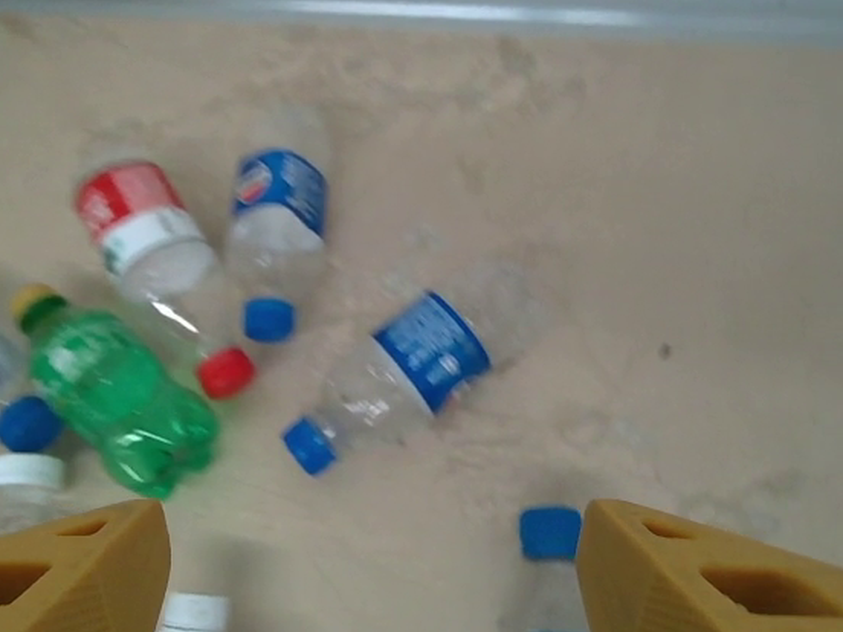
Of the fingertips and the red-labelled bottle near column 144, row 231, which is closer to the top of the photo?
the red-labelled bottle near column 144, row 231
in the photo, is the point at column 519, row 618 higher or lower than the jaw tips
lower
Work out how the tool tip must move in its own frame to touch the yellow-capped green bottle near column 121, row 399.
136 mm to the left, 114 mm down and 195 mm forward
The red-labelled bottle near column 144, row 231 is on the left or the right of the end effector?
left
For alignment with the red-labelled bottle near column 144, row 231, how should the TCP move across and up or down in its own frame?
135 mm to the left and 44 mm down
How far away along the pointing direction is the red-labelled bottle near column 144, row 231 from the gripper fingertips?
approximately 264 mm
